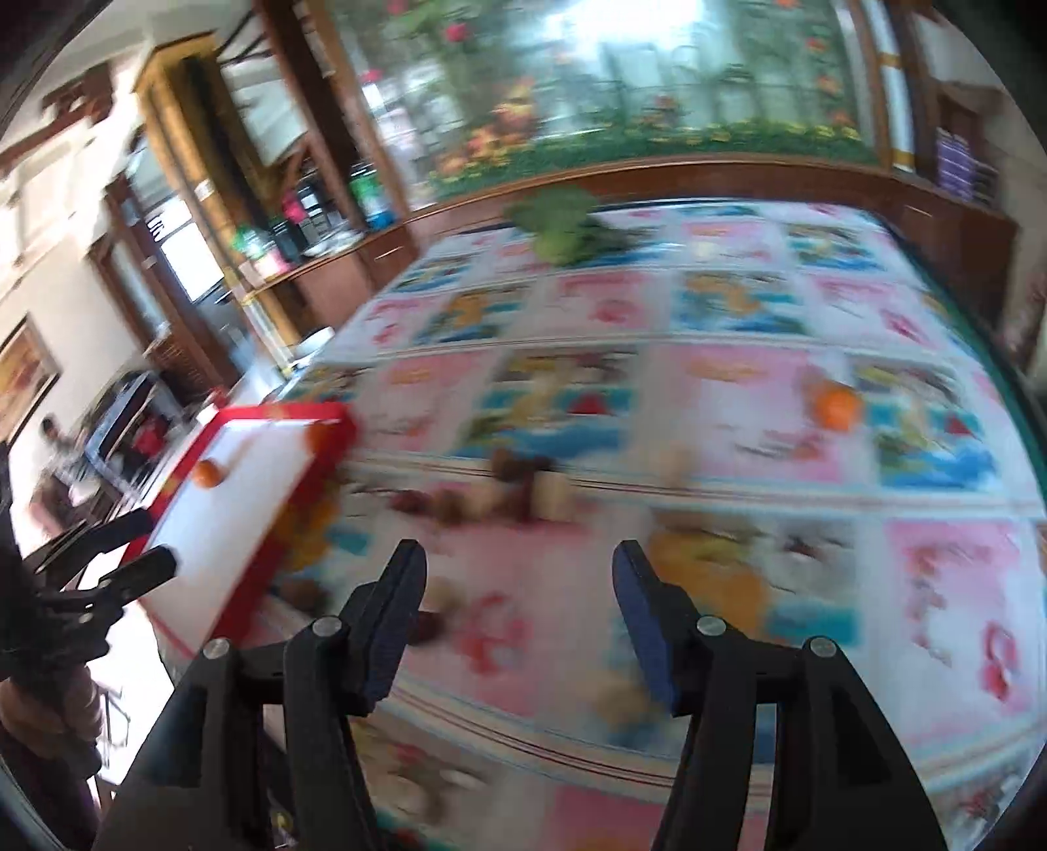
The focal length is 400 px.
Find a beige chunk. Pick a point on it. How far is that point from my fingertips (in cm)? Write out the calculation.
Where the fingertips would meet: pixel (522, 553), depth: about 12.9 cm
Beige chunk: pixel (554, 491), depth: about 21.3 cm
Forward = object depth - fingertip depth = 21.3 - 12.9 = 8.4 cm
Right of the fingertips: about 1.8 cm
Down from the fingertips: about -1.0 cm
Straight-line distance = sqrt(forward^2 + right^2 + down^2) = sqrt(8.4^2 + 1.8^2 + (-1.0)^2) = 8.6 cm
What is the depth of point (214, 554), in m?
0.276
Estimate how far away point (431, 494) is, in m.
0.266
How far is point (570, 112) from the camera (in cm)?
98.0
